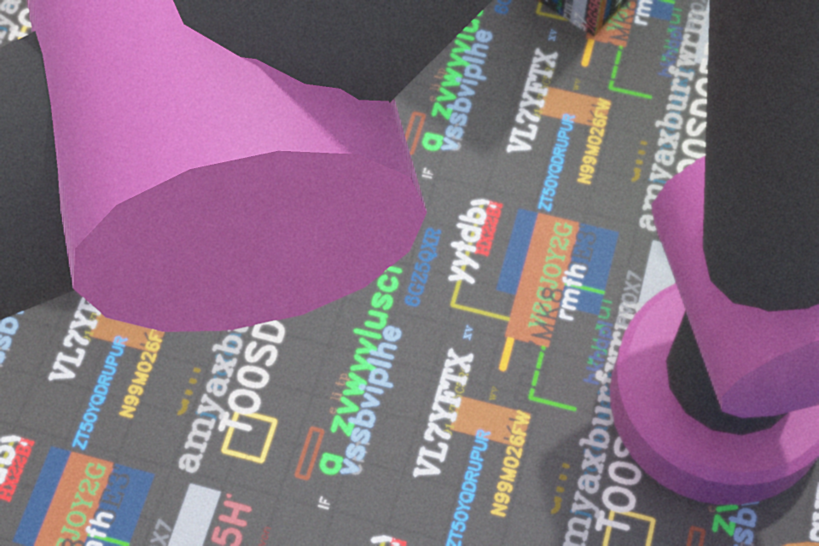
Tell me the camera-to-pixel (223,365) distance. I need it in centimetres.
64.7 centimetres.
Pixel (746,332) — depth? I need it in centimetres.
49.1 centimetres.
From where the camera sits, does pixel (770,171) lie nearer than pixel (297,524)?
Yes.
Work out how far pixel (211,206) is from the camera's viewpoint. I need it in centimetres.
27.6 centimetres.
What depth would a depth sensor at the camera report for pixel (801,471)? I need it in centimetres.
59.8 centimetres.
